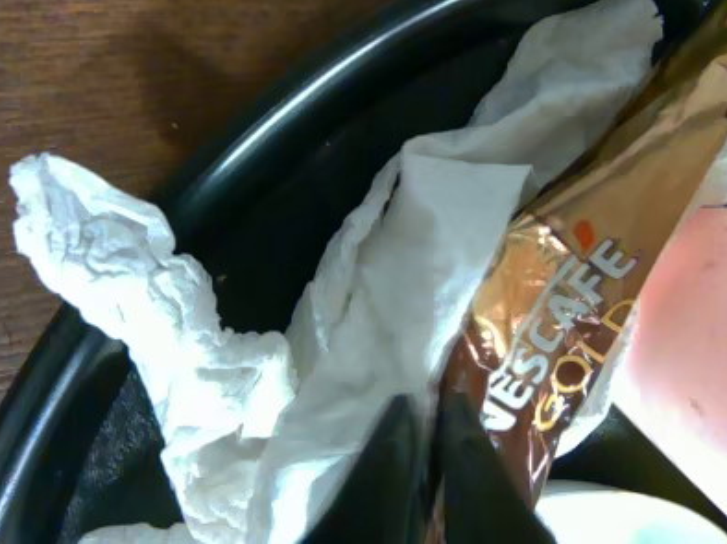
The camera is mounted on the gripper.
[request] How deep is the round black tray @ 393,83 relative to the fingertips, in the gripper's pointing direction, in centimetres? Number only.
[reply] 5.6
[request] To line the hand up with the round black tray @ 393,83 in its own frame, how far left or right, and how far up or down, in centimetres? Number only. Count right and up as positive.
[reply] [-0.8, 4.1]
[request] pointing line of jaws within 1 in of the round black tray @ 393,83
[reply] no
